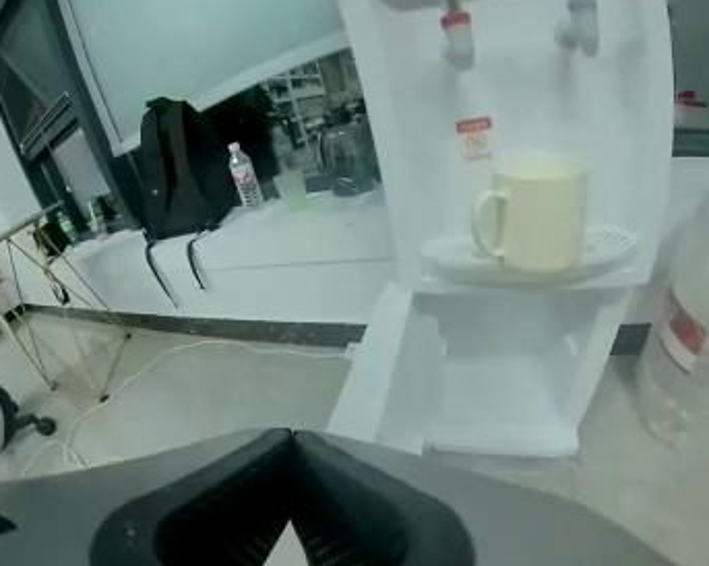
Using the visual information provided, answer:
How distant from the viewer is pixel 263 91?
0.929 meters

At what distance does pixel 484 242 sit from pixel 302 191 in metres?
0.609

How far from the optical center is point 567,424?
51.3 centimetres

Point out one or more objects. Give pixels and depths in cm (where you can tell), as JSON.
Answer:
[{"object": "cream mug", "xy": [532, 213], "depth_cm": 24.5}, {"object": "white water dispenser", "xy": [517, 32]}]

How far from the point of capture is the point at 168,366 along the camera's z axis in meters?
0.962

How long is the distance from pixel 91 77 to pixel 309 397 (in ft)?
5.112

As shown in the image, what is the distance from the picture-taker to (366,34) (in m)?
0.242

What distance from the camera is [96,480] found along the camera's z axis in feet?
0.147

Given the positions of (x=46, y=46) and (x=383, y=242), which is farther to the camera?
(x=46, y=46)

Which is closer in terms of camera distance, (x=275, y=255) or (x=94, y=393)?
(x=275, y=255)

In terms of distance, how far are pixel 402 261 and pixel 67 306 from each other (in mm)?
2085

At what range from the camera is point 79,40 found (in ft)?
2.616

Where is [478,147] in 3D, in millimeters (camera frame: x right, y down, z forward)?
(131, -137, 307)

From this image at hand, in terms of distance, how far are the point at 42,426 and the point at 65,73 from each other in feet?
4.774

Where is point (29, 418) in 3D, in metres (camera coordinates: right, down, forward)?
(-1.115, 0.504, 0.692)

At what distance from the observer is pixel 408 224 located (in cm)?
34.3

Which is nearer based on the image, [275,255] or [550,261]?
[550,261]

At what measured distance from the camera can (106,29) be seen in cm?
78.2
